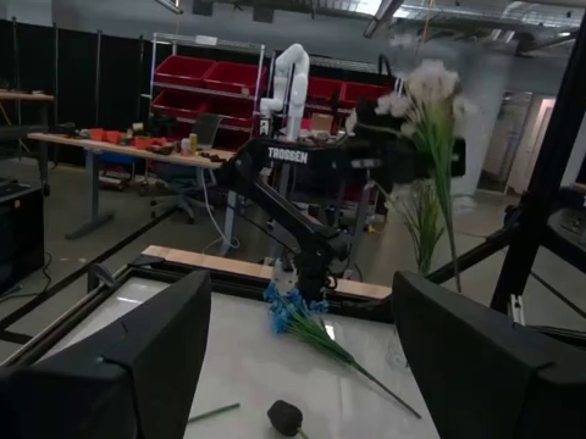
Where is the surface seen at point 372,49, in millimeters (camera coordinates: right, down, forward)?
(978, -2098, 4942)

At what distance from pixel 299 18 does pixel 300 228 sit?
472.2 centimetres

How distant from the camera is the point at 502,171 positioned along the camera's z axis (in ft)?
16.786

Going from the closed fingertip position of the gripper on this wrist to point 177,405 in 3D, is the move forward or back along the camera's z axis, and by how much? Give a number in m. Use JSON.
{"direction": "back", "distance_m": 0.032}

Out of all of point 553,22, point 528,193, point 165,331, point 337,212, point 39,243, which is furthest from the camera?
point 553,22

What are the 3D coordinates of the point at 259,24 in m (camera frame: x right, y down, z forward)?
(-0.410, -2.342, 4.748)

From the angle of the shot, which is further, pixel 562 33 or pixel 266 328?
pixel 562 33

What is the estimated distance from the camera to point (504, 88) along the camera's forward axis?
500.3 centimetres

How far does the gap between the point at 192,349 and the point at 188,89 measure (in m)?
3.780

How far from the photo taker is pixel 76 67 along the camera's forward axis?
418.7cm

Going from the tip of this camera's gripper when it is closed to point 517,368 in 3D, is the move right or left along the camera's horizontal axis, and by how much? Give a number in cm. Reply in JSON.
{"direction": "right", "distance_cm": 3.2}

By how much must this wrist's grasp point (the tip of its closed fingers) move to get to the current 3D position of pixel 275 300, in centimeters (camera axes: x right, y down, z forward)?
(-3.7, 12.7, 60.7)

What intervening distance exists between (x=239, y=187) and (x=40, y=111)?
11.561 ft

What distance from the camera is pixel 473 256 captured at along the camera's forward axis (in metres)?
0.737

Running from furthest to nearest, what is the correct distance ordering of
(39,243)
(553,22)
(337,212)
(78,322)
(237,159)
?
(553,22) > (337,212) > (39,243) > (237,159) > (78,322)

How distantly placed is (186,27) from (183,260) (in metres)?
4.577

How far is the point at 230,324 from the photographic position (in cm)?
68.6

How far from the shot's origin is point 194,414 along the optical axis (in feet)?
1.573

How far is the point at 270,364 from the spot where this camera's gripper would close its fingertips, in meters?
0.531

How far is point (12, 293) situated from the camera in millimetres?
2155

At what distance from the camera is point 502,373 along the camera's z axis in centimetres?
6.7

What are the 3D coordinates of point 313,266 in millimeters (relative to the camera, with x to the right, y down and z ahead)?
(37, 90, 760)

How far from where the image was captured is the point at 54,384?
3.9 centimetres

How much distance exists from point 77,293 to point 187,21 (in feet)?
12.062

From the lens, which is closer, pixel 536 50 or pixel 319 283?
pixel 319 283

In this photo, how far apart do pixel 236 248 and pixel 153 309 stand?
3.273 meters

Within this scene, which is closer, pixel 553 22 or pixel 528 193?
pixel 528 193
